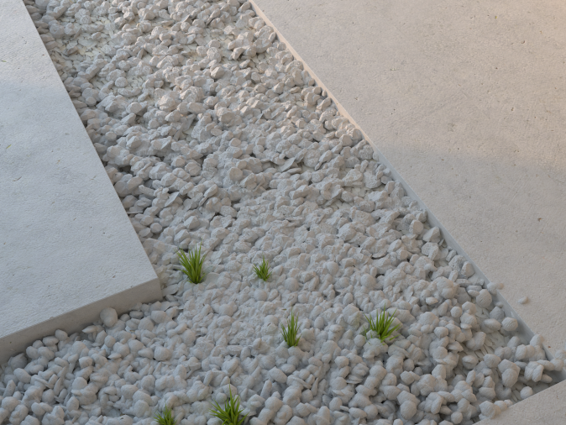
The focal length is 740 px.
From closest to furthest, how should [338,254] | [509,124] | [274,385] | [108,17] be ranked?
[274,385], [338,254], [509,124], [108,17]

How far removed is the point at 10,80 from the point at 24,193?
563 mm

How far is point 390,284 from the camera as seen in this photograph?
209cm

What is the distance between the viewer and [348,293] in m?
2.06

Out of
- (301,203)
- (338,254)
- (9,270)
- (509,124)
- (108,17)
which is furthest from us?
(108,17)

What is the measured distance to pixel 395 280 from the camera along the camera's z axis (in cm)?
210

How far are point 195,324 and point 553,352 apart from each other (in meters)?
0.93

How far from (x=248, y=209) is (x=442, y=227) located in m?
0.58

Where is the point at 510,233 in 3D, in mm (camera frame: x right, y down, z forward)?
(658, 61, 2193)

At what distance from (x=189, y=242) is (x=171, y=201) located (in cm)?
16

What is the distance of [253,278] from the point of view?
209cm

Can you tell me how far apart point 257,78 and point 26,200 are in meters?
0.97

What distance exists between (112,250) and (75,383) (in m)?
0.40

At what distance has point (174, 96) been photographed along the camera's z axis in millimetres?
2614

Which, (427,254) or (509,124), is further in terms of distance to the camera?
(509,124)

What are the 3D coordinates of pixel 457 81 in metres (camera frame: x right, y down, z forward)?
(0.60, -0.45, 2.64)

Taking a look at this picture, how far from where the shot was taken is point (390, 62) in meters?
2.71

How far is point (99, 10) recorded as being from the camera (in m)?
3.00

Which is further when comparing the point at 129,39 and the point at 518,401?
the point at 129,39

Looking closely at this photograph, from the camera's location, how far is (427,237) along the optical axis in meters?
2.21

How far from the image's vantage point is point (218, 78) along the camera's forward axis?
2717 millimetres

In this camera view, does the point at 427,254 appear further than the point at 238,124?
No

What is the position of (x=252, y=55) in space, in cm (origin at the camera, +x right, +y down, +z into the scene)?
(-12, -59, 281)
